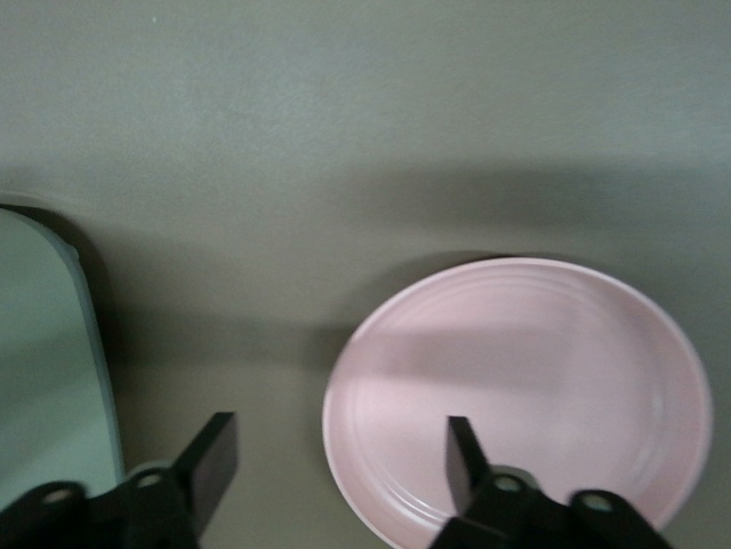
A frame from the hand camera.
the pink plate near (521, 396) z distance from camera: 0.253 meters
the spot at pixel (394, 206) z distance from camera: 0.231 meters
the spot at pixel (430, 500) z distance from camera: 0.275 meters
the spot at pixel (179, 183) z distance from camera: 0.237 meters
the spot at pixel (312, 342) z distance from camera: 0.257 meters
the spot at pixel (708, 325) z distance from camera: 0.233 meters
